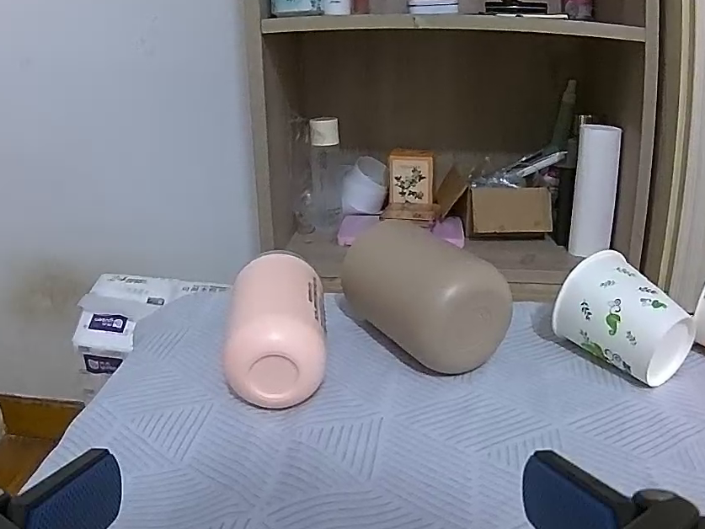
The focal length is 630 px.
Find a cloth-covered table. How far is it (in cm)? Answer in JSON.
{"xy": [351, 478], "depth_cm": 30.3}
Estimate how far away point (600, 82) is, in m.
0.80
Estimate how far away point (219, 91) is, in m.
1.08
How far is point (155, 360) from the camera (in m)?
0.42
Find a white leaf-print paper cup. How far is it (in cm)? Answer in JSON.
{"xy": [622, 317], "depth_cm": 35.9}
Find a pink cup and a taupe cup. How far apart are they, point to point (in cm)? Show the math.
Pink cup: at (277, 326), depth ~ 34.6 cm
Taupe cup: at (425, 297), depth ~ 36.8 cm
Offset in the image plane ~ 8.7 cm
Depth offset = 36.8 - 34.6 = 2.2 cm
Total distance = sqrt(offset in the image plane**2 + depth offset**2) = sqrt(8.7**2 + 2.2**2) = 9.0 cm
